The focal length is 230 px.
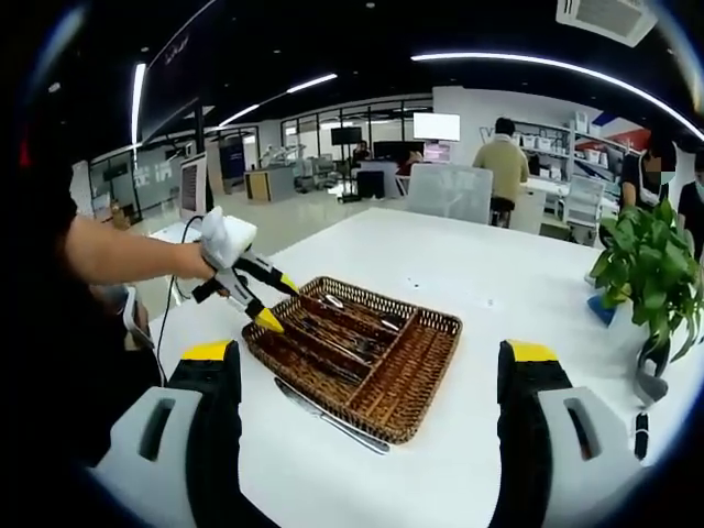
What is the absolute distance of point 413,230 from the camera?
3.158ft

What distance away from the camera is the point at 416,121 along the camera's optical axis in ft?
8.935

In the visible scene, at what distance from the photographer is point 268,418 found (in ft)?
0.877

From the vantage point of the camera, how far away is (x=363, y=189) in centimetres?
476.6

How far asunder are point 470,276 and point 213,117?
7128 millimetres

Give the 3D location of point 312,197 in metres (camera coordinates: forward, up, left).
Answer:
(5.307, 1.122, 1.186)

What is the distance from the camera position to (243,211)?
4640 mm

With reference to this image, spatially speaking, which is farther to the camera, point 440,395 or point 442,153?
point 442,153

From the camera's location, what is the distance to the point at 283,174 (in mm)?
5055

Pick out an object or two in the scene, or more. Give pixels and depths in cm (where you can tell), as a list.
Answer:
- tray (435, 321): 43.1 cm
- potted plant (649, 264)

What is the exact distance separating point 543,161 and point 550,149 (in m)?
0.368

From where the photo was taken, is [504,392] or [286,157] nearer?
[504,392]

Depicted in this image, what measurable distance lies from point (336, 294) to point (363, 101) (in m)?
6.209

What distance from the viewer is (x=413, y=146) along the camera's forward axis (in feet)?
15.451

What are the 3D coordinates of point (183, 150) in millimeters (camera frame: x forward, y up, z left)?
(4306, 2460, 4668)

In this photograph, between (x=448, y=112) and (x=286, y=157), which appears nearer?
(x=448, y=112)

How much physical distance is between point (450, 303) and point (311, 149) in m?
6.365

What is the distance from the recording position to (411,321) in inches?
16.37
